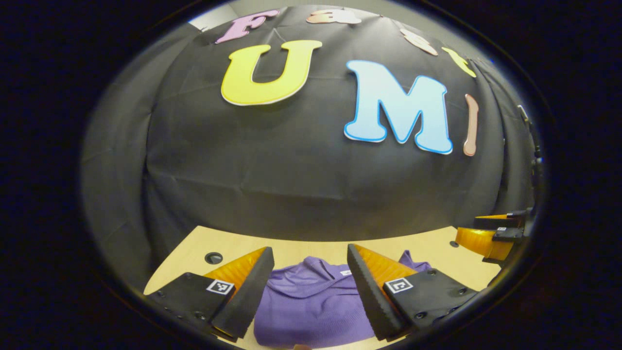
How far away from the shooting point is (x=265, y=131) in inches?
17.02

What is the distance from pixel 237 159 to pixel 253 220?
9.54 inches

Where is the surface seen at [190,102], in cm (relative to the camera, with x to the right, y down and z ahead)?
(-49.9, -35.8, 42.4)

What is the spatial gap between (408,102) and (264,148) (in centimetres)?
48.5

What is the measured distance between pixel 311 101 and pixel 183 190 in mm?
638

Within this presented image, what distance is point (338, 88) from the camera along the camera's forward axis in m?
0.390

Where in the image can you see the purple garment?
(313, 304)

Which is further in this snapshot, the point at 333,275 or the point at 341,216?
the point at 341,216

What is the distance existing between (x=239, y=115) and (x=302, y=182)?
1.051 feet

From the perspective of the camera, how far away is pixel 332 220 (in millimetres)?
485

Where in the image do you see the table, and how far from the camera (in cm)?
(194, 255), 30.5 cm

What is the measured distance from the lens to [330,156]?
433mm

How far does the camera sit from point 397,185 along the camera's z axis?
0.438 meters

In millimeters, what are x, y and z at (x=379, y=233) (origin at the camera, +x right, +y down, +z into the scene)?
(254, 227, 500)

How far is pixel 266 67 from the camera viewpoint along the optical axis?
0.400 m

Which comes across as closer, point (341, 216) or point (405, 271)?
point (405, 271)

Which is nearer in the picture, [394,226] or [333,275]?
[333,275]

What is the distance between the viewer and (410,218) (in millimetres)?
480

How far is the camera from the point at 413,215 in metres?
0.475
